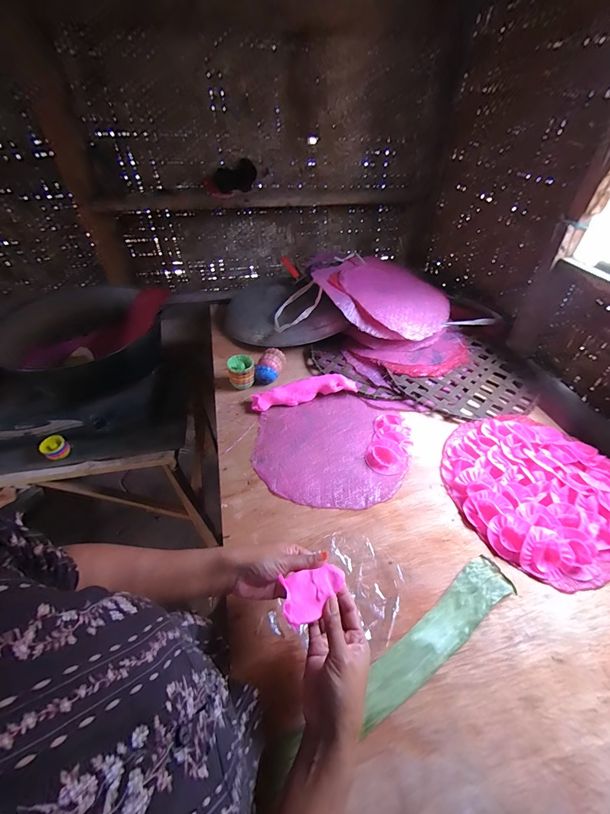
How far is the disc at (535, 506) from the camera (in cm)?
57.4
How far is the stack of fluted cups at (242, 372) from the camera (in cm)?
77.5
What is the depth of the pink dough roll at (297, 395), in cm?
74.0
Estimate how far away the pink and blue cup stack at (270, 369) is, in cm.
79.8
